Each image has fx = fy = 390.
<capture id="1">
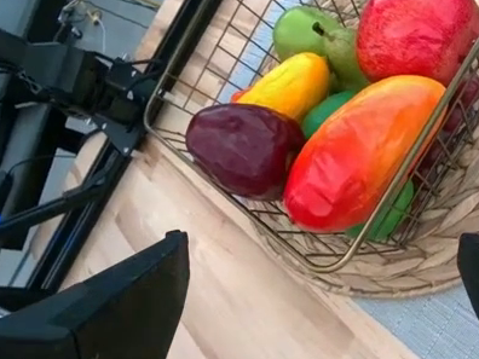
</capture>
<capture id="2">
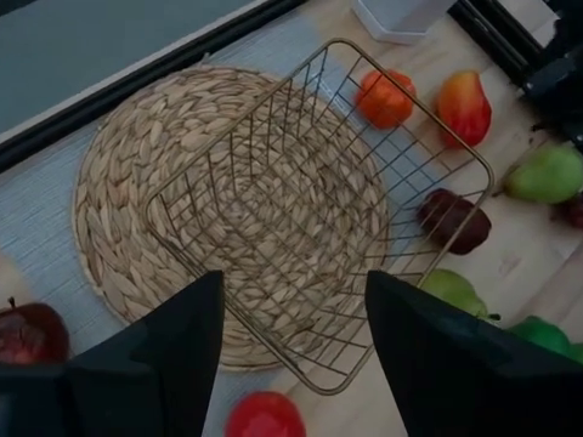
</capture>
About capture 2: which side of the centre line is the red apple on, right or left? left
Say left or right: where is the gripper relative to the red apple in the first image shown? left
